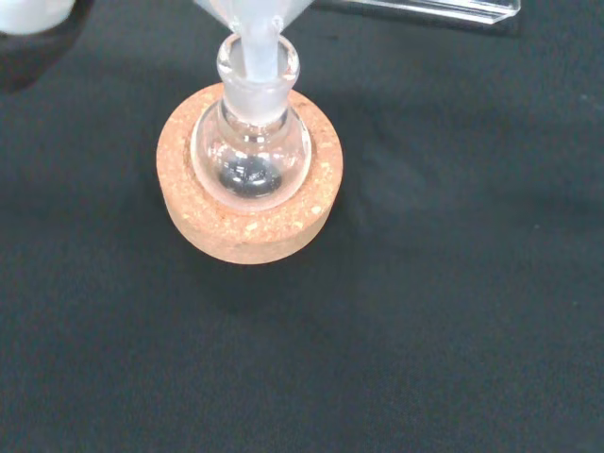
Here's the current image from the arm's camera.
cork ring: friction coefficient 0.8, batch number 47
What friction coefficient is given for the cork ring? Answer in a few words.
0.8
By how much does the camera's distance to the spot at [565, 33] exceed its distance to the spot at [327, 367] (cm)?
8.6
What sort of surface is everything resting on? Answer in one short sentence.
Everything rests on a plain, dark, cloth-like surface.
What's the camera depth reading for the flask near [250, 156] (cm)?
22.5
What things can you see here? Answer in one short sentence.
A clear round glass flask on a cork ring, with a whitish translucent funnel in its neck, a clear item at the top edge, and part of a white object in the top left corner.
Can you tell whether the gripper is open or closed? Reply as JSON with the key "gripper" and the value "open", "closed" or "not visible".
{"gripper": "not visible"}
